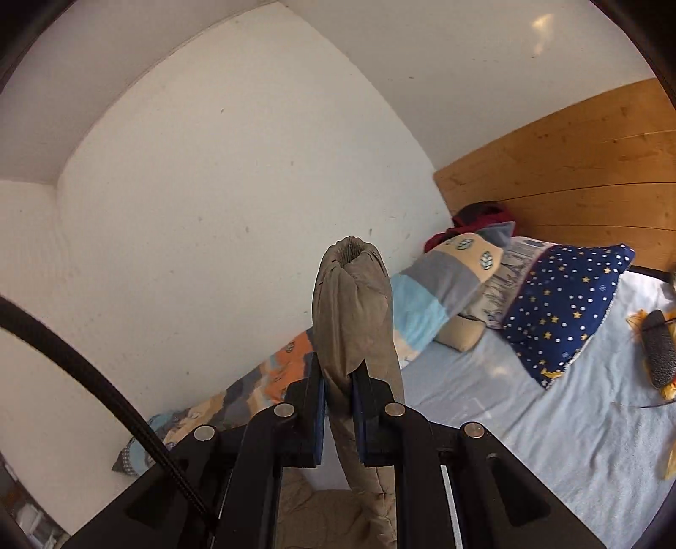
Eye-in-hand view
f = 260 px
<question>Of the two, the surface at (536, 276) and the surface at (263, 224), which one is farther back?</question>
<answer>surface at (263, 224)</answer>
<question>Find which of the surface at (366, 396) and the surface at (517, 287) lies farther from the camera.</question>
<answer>surface at (517, 287)</answer>
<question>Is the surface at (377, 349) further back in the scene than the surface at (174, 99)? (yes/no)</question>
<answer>No</answer>
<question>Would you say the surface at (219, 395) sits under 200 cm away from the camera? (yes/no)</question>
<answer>Yes</answer>
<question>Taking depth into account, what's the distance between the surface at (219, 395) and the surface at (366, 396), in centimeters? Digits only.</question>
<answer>122.4</answer>
